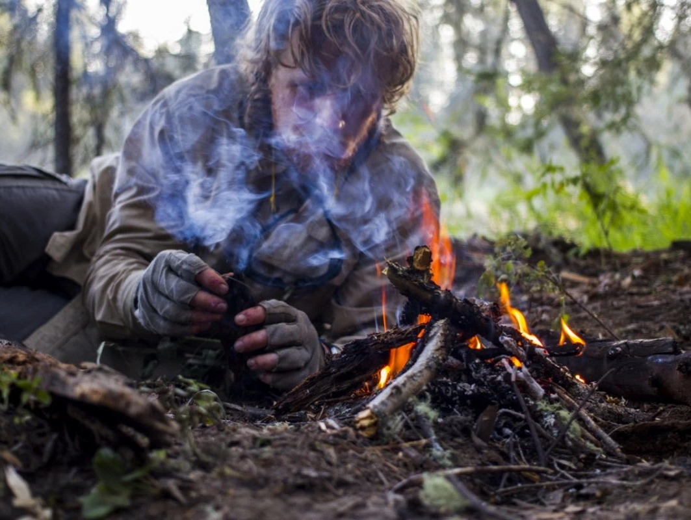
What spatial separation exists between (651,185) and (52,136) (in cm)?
622

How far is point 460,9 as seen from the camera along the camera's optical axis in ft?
22.4

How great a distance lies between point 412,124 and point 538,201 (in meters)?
1.84

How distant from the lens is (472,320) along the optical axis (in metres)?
2.26

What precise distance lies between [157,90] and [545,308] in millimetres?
3250

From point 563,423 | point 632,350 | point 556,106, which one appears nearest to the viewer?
point 563,423

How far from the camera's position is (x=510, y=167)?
7746 mm

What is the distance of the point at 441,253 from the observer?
380cm

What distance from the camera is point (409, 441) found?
1.87 m

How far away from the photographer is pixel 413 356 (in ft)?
7.18

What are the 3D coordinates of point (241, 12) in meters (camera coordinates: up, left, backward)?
(1.35, 0.57, -3.61)

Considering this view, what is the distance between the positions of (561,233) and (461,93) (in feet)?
28.0

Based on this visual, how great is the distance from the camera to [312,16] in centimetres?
289

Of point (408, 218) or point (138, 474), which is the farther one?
point (408, 218)

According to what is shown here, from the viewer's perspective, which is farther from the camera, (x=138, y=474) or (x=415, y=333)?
(x=415, y=333)

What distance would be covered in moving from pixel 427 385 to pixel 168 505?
975 mm

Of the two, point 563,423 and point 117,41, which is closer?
point 563,423

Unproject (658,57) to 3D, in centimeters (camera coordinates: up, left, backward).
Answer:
(169, -261, -553)

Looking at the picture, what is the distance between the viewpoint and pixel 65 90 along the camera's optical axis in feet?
17.2

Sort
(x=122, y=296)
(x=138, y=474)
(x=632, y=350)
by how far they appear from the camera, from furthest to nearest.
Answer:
(x=122, y=296)
(x=632, y=350)
(x=138, y=474)

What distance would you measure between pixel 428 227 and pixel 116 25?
2.91m

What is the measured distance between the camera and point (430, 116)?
6.80m

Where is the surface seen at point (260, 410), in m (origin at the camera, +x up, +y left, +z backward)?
(-0.55, 0.31, -2.43)
